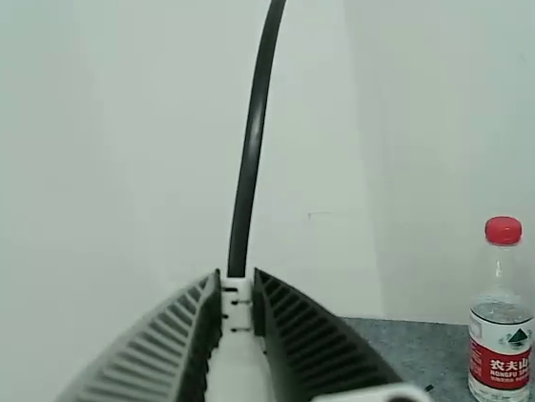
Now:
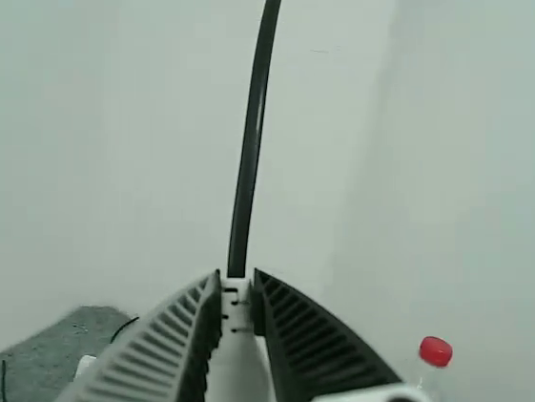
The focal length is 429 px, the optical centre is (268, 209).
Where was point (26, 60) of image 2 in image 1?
[13, 117]
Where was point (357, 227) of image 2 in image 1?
[389, 144]
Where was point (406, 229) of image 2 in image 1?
[441, 125]
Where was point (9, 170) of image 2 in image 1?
[45, 222]
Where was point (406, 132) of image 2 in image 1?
[401, 24]
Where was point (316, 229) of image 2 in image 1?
[348, 163]
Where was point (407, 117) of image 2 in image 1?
[396, 8]
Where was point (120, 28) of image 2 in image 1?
[85, 48]
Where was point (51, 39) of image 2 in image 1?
[26, 87]
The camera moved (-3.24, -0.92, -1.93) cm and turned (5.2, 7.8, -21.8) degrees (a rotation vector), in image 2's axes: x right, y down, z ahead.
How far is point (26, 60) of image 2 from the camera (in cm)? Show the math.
Same point in image 1: (13, 117)
Lens distortion: small
With the camera's turn undone = (13, 117) rotated by (-5.2, -7.8, 21.8) degrees = (-13, 46)
Parallax in x = -13 - 26 = -39 px
Pixels from centre = -13 - 268 = -281 px
Depth = (focal length * move right - pixels from centre * move ahead) / parallax = (429 * (-3.24) - (-281) * (-1.93)) / (-39) = (-1389.96 - 542.33) / (-39) = -1932.29 / (-39) = 49.5 cm
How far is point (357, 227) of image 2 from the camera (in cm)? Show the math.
Same point in image 1: (389, 144)
Lens distortion: small
With the camera's turn undone = (389, 144) rotated by (-5.2, -7.8, 21.8) degrees = (336, 221)
Parallax in x = 336 - 357 = -21 px
Pixels from centre = 336 - 268 = 68 px
Depth = (focal length * move right - pixels from centre * move ahead) / parallax = (429 * (-3.24) - 68 * (-1.93)) / (-21) = (-1389.96 - (-131.24)) / (-21) = -1258.72 / (-21) = 59.9 cm
